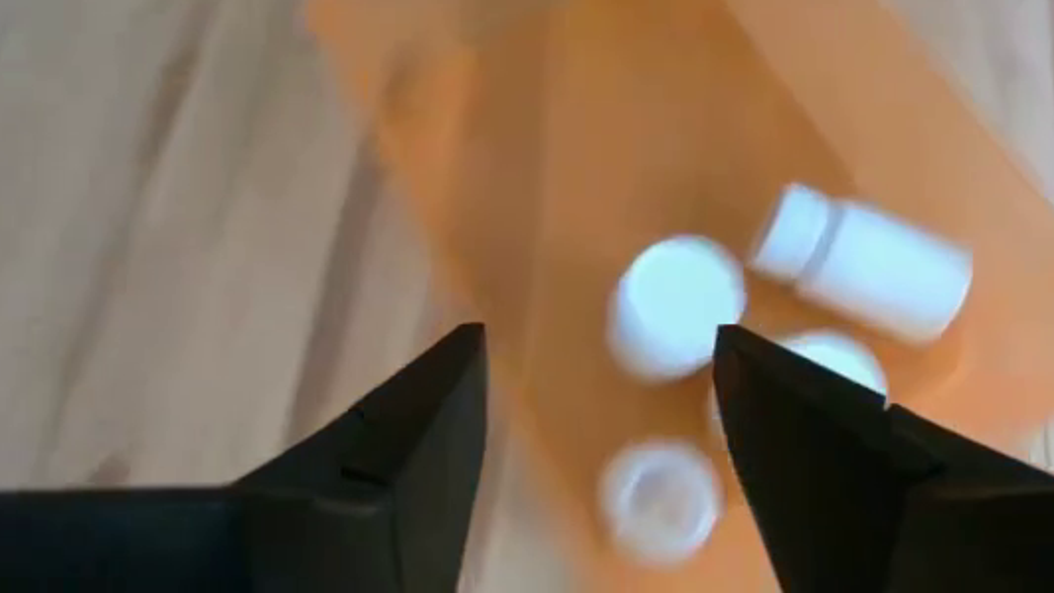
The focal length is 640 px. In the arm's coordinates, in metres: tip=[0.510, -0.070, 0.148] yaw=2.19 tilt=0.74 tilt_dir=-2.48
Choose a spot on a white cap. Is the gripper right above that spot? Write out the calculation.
White cap: pixel (659, 485)
Spot straight below the gripper: (590, 429)
Error right in the image ≈ 0.019 m
Error up in the image ≈ -0.021 m
Image right, in the arm's axes = (cos(yaw), sin(yaw)) = (cos(2.19), sin(2.19)) = (-0.580, 0.814)
Image up, in the arm's axes = (-sin(yaw), cos(yaw)) = (-0.814, -0.580)
Move = error right × image right + error up × image up = 0.019 × (-0.580, 0.814) + (-0.021) × (-0.814, -0.580) = (0.006, 0.028) m
Goal = tip + move = (0.510, -0.070) + (0.006, 0.028) = (0.516, -0.042) m
Length of the move = √(0.006² + 0.028²) = 0.029 m
Lined up (within 0.02 m)? 0.029 ≥ 0.02, so no
